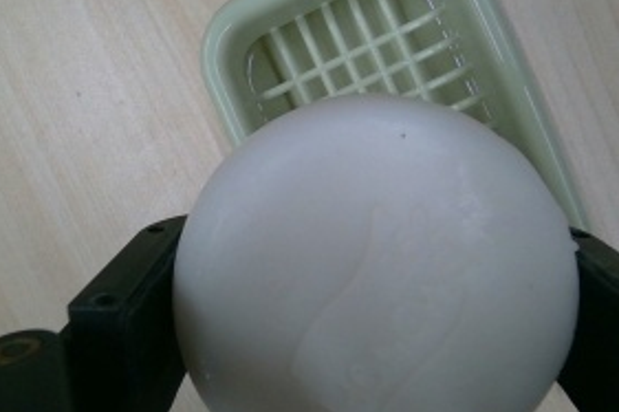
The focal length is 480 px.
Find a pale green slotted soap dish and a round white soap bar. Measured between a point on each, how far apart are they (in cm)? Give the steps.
Pale green slotted soap dish: pixel (375, 20), depth ≈ 15.2 cm
Round white soap bar: pixel (375, 283), depth ≈ 6.7 cm
Gap in the image plane ≈ 7.1 cm
Depth gap = 15.2 - 6.7 = 8.5 cm
Total distance = sqrt(gap in the image plane^2 + depth gap^2) = sqrt(7.1^2 + 8.5^2) = 11.1 cm
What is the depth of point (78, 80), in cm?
17.4
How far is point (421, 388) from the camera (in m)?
0.067
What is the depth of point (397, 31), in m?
0.151
